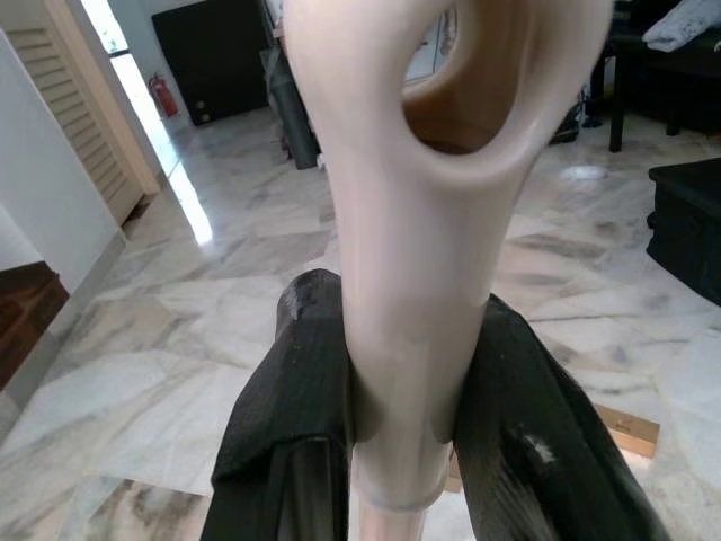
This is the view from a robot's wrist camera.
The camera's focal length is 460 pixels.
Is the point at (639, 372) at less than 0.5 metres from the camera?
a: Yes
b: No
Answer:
b
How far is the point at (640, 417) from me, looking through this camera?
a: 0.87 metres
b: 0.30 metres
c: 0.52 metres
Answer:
a
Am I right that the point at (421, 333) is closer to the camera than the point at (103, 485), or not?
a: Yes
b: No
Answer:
a
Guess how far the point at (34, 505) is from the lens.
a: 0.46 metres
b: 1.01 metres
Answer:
b
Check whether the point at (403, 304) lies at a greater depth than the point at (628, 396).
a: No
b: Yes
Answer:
a
